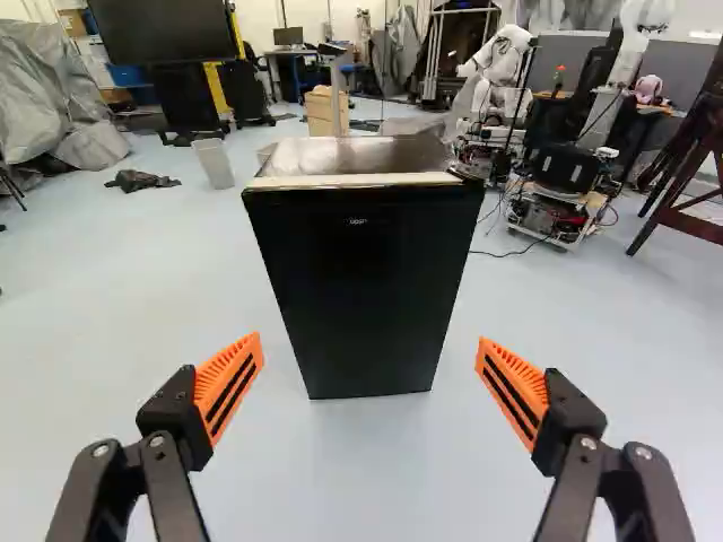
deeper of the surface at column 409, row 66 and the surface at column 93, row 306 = the surface at column 409, row 66
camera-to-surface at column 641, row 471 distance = 91 millimeters
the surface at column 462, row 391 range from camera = 1040 millimeters
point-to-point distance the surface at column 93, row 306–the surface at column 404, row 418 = 1708 millimeters
